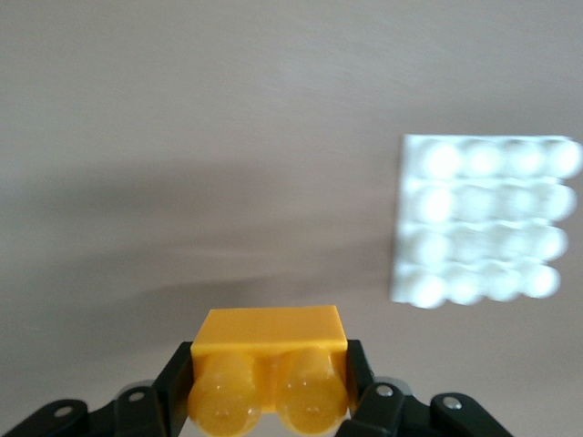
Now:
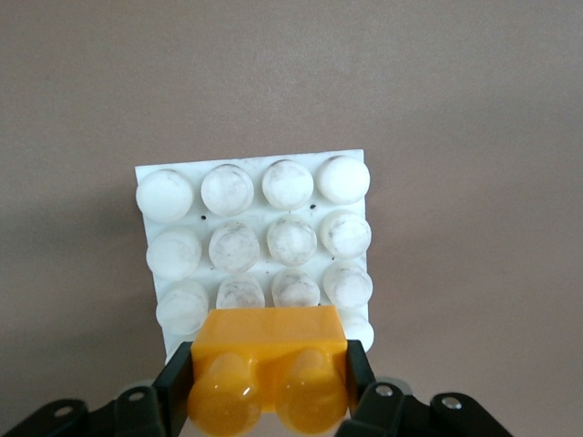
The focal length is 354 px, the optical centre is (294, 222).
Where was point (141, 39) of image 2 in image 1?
[425, 34]
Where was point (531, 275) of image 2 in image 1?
out of view
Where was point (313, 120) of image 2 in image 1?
[530, 110]
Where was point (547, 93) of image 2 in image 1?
out of view
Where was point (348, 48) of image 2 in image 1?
[568, 54]
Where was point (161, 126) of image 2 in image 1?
[424, 104]
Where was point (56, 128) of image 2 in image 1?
[351, 99]
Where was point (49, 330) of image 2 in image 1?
[310, 258]
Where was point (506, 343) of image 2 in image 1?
out of view
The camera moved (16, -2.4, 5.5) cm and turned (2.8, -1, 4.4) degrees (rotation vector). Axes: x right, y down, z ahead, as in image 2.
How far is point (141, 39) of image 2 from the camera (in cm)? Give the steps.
Same point in image 1: (425, 34)
Lens distortion: small
Corrected for the turn = (425, 34) rotated by (-2.8, 1, -4.4) degrees = (415, 45)
Disparity in x = 415 - 141 = 274 px
Pixels from centre = 415 - 294 = 121 px
Depth = (focal length * move right - pixels from centre * move ahead) / disparity = (354 * 16 - 121 * 5.5) / 274 = (5664 - 665.5) / 274 = 4998.5 / 274 = 18.2 cm
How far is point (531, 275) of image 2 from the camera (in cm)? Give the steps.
Same point in image 1: out of view, so can't triangulate
Depth by eye ≈ 24.8 cm
